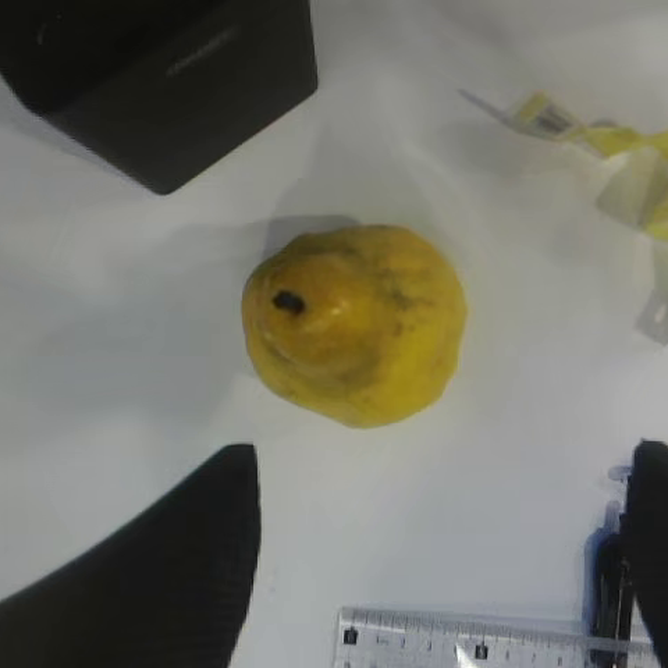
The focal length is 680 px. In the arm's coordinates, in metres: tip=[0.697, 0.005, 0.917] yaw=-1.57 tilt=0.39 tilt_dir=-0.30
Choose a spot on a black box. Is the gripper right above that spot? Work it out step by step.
Black box: at (160, 84)
Where the gripper would land: (403, 414)
Offset right in the image ≈ -0.065 m
Offset up in the image ≈ 0.088 m
Image right, in the arm's axes = (cos(yaw), sin(yaw)) = (cos(-1.57), sin(-1.57)) = (0.001, -1.000)
Image up, in the arm's axes = (-sin(yaw), cos(yaw)) = (1.000, 0.001)
Move = offset right × image right + offset up × image up = -0.065 × (0.001, -1.000) + 0.088 × (1.000, 0.001) = (0.088, 0.065) m
Target = tip + move = (0.697, 0.005) + (0.088, 0.065) = (0.785, 0.070) m
Distance to move = √(0.088² + 0.065²) = 0.109 m
Lined up (within 0.02 m)? 0.109 ≥ 0.02, so no
